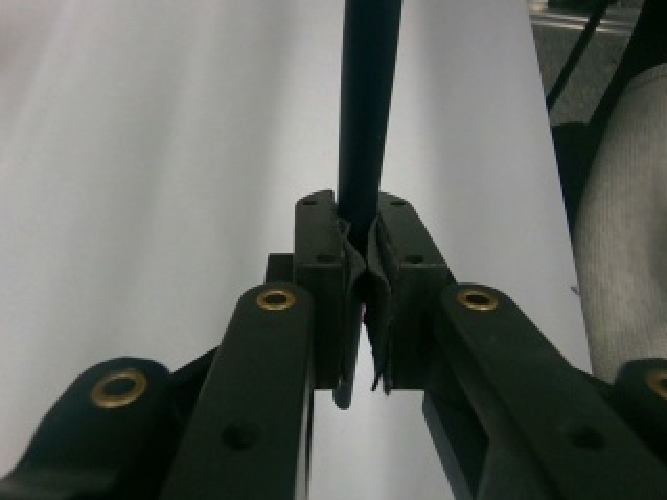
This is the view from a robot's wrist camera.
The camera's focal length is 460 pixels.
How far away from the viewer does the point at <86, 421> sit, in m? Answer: 0.053 meters
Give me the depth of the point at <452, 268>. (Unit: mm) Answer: 172 millimeters
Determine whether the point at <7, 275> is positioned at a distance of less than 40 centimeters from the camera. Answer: yes
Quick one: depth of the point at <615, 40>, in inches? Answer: 46.8 inches
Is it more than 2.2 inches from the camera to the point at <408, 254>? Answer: yes
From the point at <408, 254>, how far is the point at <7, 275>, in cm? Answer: 14.9 centimeters
